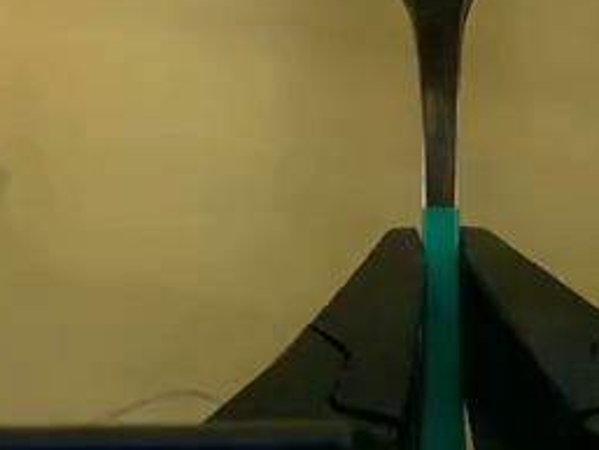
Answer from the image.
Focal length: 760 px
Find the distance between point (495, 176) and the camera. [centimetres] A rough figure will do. 13
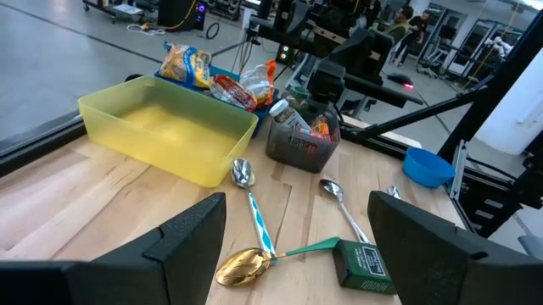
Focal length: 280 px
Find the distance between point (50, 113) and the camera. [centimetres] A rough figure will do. 181
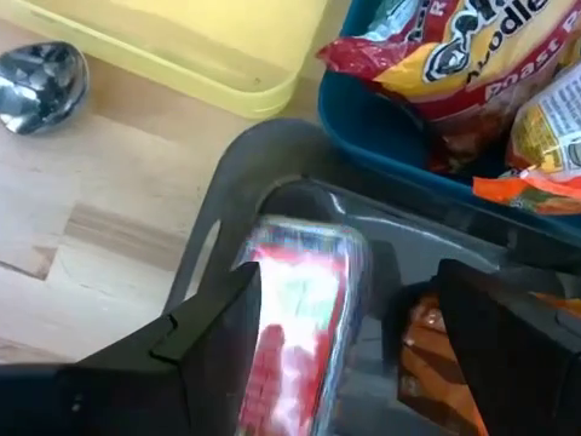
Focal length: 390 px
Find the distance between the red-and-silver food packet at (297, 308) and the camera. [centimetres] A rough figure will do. 15
